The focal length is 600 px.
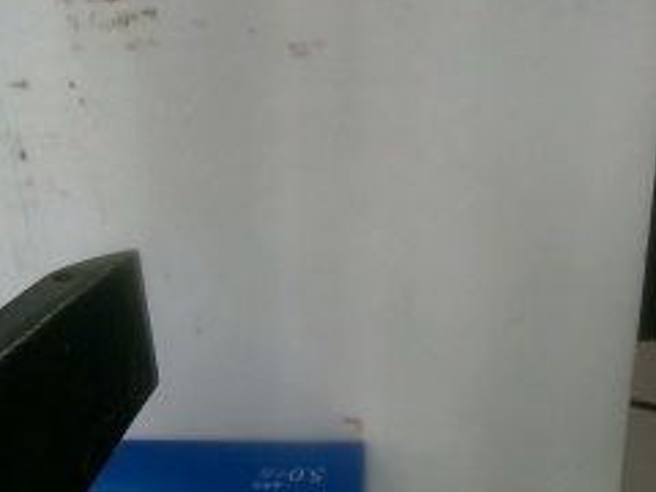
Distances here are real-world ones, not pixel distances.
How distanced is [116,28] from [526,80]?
18.1 centimetres

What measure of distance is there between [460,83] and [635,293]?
0.442 ft

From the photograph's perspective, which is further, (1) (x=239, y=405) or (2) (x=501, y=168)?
(1) (x=239, y=405)

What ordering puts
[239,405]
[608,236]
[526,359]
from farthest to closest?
[239,405], [526,359], [608,236]

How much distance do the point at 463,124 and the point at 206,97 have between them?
116 mm

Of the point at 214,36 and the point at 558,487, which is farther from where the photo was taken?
the point at 558,487

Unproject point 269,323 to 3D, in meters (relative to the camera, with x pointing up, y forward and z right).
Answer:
(-0.039, 0.301, -0.028)

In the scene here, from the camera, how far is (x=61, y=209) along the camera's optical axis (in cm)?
29.4

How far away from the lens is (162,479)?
0.958ft

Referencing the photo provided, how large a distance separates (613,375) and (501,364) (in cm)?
5.9

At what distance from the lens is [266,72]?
0.267 meters

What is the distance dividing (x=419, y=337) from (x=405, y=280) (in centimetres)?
3.1

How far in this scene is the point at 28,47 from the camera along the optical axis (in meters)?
0.274

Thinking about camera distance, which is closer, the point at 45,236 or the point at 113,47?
the point at 113,47

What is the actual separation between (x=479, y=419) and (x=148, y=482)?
167 millimetres

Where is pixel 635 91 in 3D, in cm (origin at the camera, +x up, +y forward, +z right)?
(6.9, 25.3, 13.8)

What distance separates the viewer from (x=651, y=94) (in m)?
0.253

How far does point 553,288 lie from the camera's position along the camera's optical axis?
0.925ft

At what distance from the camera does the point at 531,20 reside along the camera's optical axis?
9.82 inches

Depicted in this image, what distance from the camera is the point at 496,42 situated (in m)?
0.253

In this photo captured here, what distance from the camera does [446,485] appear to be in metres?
0.319

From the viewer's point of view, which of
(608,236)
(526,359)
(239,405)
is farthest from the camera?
(239,405)

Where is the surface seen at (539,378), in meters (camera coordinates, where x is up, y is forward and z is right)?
(-0.068, 0.296, 0.109)
